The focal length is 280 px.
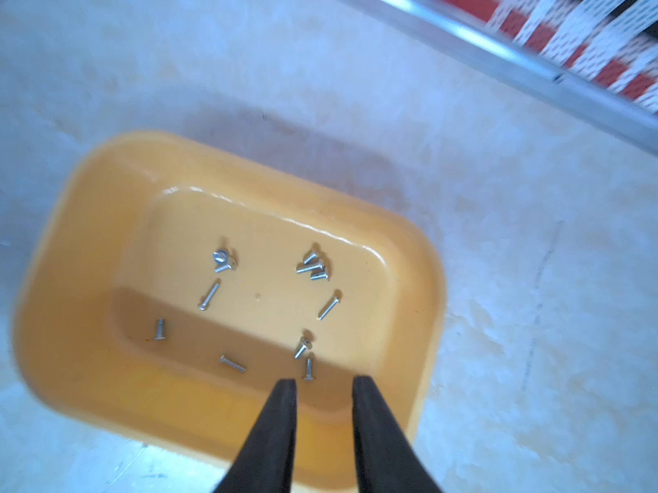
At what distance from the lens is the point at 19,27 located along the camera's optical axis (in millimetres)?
229

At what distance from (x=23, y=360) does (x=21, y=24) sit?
0.888ft

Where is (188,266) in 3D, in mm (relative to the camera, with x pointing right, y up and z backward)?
(-115, -15, -222)

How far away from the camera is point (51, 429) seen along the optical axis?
20.9 cm

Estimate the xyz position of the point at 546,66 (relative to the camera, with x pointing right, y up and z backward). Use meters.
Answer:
(0.219, 0.170, -0.284)

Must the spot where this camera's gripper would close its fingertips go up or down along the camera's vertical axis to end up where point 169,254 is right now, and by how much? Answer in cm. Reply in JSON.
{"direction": "up", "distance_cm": 4.3}

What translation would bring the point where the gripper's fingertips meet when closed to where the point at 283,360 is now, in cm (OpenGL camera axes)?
(-3.4, -3.6, -12.7)

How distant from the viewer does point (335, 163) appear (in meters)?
0.244

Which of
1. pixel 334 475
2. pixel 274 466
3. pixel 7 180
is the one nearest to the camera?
pixel 274 466

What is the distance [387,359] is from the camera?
22.1 centimetres

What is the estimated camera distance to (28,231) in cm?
21.8

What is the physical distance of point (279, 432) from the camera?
6.9cm

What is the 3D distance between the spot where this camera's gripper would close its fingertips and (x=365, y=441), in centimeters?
2.8

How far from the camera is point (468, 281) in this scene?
0.246m

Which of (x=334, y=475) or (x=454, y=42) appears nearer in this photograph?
(x=334, y=475)

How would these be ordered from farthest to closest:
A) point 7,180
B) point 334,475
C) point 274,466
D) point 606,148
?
1. point 606,148
2. point 7,180
3. point 334,475
4. point 274,466

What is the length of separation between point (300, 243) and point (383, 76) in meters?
0.164

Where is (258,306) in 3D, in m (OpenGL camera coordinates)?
(-0.058, -0.046, -0.225)

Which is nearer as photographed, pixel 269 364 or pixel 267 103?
pixel 269 364

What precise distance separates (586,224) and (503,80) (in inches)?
5.74

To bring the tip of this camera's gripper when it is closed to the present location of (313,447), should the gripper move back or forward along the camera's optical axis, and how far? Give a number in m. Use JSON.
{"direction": "forward", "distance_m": 0.092}

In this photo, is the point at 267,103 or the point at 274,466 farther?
the point at 267,103

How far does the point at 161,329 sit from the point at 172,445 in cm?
8.7

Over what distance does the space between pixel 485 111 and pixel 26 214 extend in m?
0.406

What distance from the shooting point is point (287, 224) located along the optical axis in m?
0.231

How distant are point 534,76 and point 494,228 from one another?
14.8 cm

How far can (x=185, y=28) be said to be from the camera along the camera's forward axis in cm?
24.3
